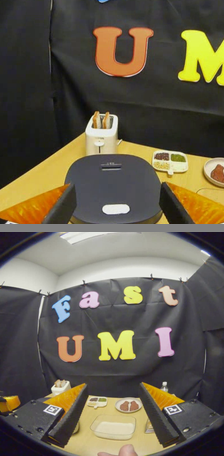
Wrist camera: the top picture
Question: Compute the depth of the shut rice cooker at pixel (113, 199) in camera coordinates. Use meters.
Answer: Close to 0.299 meters.

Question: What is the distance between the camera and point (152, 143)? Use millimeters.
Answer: About 939 millimeters from the camera.

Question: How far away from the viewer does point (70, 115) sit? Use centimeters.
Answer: About 109.4 centimeters from the camera.

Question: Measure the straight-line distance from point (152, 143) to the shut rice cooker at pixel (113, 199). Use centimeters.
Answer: I get 67.5 centimeters.

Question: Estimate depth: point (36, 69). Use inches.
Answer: The camera is 37.3 inches from point (36, 69).

